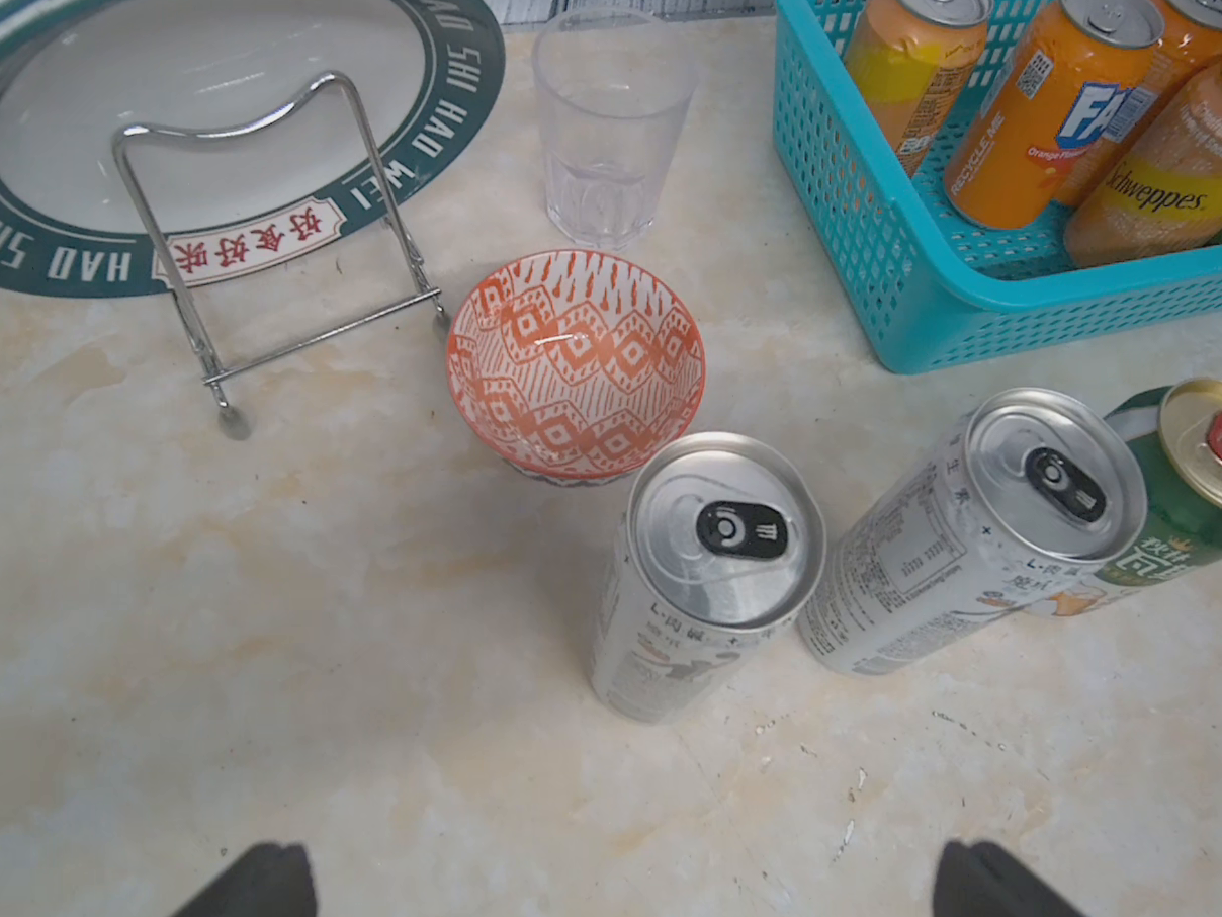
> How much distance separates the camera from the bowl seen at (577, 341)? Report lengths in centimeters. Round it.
About 35 centimeters
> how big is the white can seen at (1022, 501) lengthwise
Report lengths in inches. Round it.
About 6 inches
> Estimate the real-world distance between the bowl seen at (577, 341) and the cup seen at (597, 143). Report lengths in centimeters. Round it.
About 9 centimeters
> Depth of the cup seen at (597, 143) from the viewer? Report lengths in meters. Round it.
About 0.33 meters
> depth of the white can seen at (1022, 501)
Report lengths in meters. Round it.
About 0.19 meters
